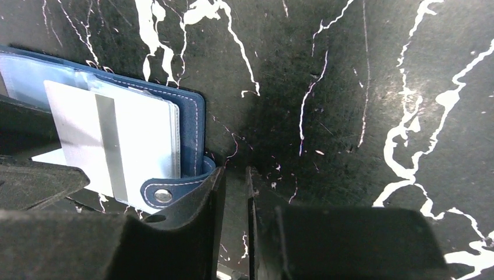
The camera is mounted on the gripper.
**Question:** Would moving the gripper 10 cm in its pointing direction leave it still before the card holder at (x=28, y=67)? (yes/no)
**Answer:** No

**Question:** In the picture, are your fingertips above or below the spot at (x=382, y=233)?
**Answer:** In the picture, the fingertips are above the spot at (x=382, y=233).

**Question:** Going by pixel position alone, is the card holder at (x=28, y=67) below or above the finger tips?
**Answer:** In the picture, the card holder at (x=28, y=67) is above the finger tips.

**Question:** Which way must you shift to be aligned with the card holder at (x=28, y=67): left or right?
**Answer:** For the card holder at (x=28, y=67), it's left.

